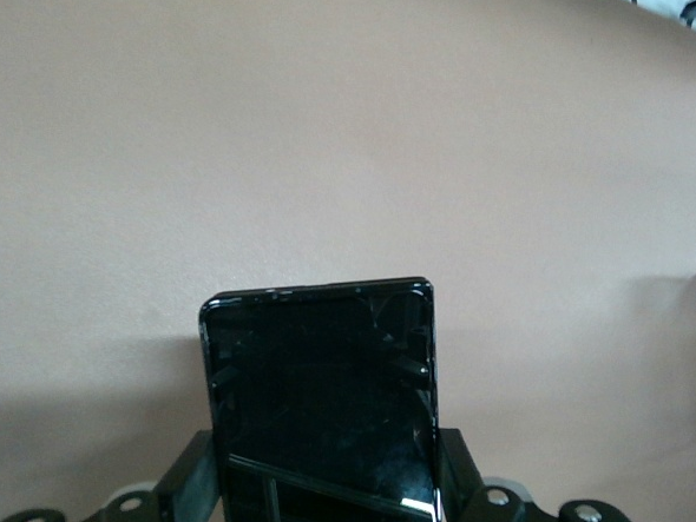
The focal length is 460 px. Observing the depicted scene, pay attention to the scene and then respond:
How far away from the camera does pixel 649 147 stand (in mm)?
403

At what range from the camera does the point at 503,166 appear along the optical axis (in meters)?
0.332

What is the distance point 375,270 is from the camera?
27.8 centimetres

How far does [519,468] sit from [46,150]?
0.325m

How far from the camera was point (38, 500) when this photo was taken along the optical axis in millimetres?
196

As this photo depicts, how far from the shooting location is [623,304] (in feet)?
1.161

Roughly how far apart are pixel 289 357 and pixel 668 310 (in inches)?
14.59

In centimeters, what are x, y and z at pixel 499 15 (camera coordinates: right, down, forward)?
(12.0, -19.3, 36.0)

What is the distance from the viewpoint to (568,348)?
0.324 metres

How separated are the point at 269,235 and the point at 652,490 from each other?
0.338 metres

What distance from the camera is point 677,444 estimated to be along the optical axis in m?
0.348

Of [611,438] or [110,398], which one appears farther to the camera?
[611,438]

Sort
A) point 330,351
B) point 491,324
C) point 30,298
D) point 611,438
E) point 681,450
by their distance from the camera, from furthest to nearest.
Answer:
point 681,450
point 611,438
point 491,324
point 30,298
point 330,351

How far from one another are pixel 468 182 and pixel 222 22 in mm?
184

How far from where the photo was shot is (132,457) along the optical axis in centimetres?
21.1

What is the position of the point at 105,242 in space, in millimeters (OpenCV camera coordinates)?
(-118, -9, 225)

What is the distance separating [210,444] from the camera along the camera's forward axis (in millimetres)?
146

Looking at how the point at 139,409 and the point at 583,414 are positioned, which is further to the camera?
the point at 583,414

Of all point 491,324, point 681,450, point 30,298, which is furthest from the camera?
point 681,450

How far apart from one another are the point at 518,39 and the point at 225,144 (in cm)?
25.6

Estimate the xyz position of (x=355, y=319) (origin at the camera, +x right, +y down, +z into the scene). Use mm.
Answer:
(2, 18, 137)

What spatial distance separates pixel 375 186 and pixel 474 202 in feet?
0.249
